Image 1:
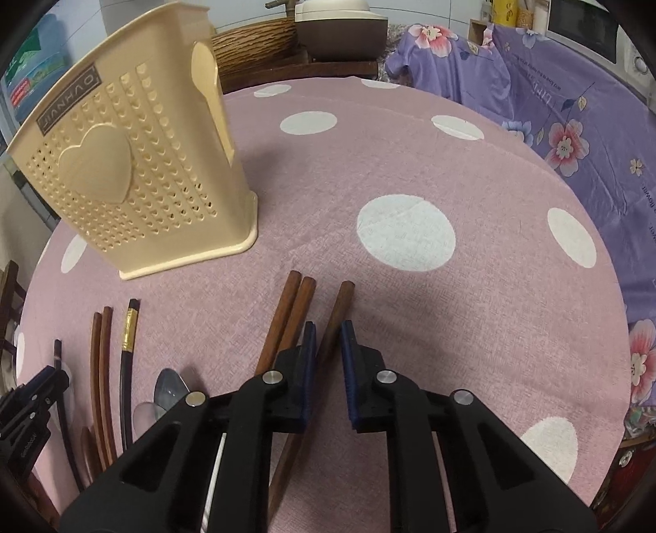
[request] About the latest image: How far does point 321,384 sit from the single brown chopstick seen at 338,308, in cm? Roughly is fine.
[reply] 4 centimetres
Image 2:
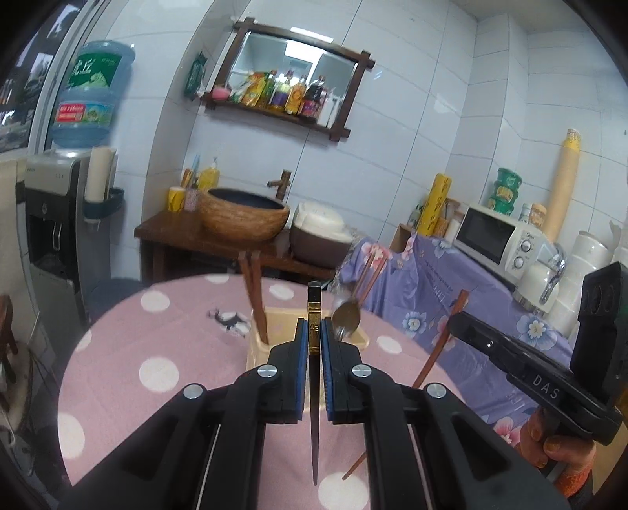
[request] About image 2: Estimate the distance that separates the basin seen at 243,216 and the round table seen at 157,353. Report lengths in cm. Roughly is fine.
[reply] 58 centimetres
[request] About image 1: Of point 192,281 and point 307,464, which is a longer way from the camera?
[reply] Point 192,281
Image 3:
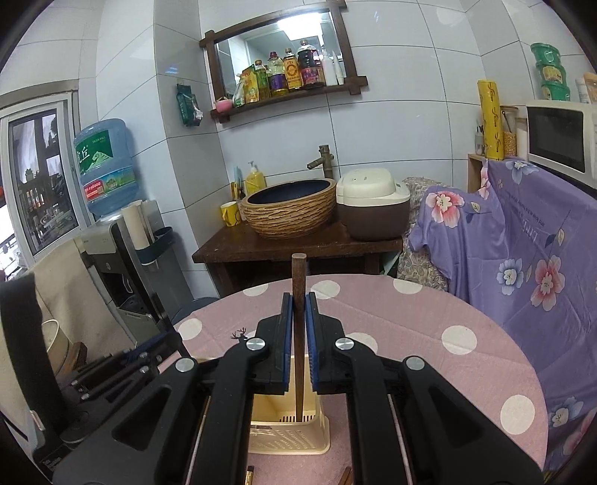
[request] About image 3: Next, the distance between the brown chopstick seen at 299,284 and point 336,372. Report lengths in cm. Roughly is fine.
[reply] 6 centimetres
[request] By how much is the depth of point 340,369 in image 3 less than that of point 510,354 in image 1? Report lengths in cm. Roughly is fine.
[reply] 4 centimetres
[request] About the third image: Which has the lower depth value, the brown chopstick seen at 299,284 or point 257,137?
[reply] The brown chopstick seen at 299,284
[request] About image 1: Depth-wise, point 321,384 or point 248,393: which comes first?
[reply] Point 248,393
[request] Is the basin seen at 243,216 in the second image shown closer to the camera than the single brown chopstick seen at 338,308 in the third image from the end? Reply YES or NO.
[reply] NO
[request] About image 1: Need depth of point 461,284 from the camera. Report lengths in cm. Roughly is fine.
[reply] 14 centimetres
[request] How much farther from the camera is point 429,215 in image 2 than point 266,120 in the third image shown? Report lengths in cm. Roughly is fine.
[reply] 17 centimetres
